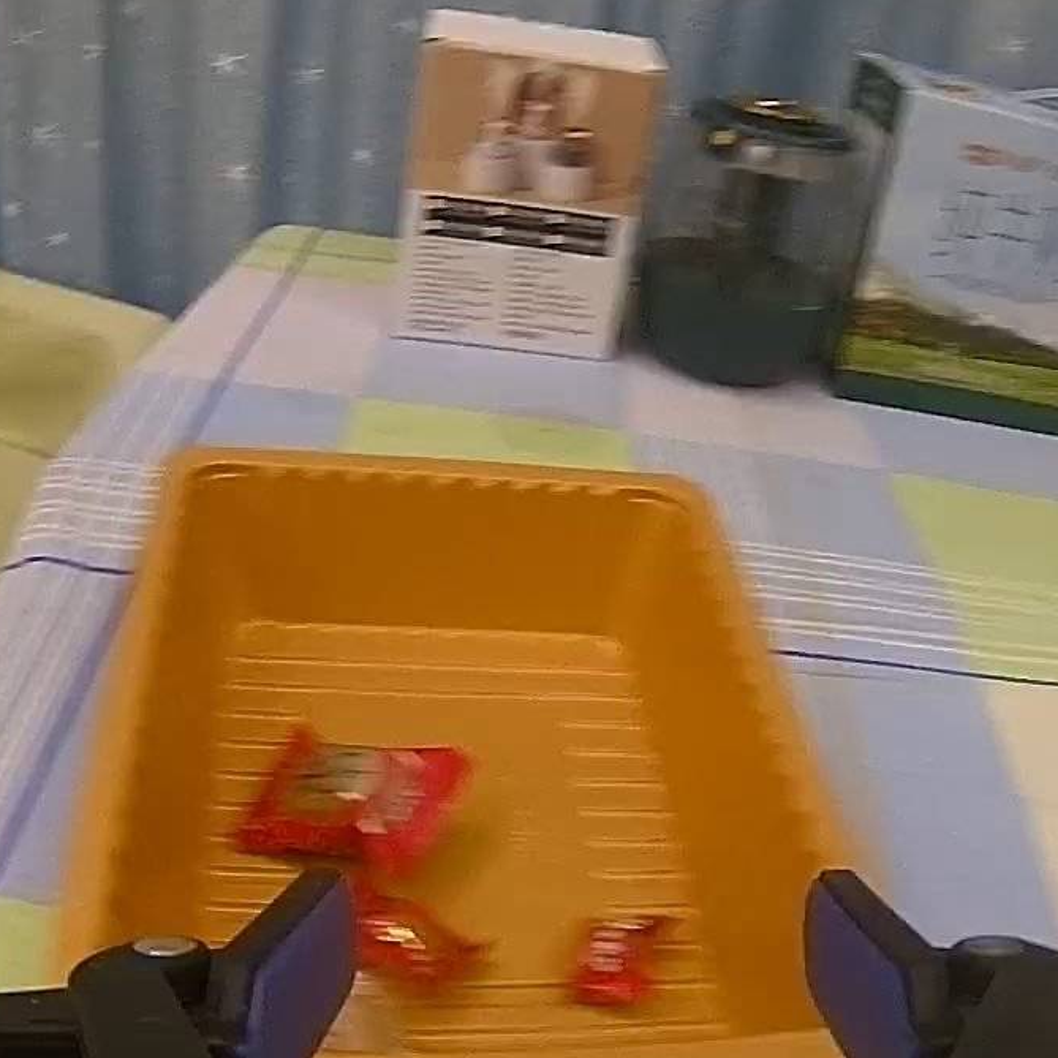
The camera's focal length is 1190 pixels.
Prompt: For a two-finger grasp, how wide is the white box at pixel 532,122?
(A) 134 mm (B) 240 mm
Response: (A) 134 mm

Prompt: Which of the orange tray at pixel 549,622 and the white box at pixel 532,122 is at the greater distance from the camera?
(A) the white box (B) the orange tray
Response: (A) the white box

